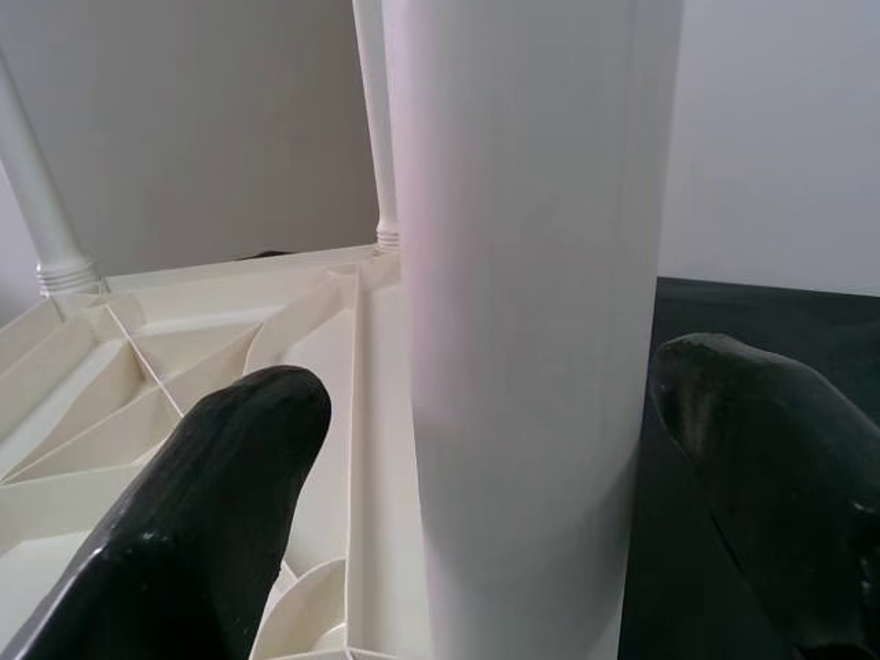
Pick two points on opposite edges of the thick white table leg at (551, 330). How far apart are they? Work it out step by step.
Physical size: about 3.8 cm
Opposite edges: (411, 330), (649, 330)
Apparent size = 649 - 411 = 238 px
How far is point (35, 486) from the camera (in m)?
0.237
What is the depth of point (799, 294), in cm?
38.7
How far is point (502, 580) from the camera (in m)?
0.090
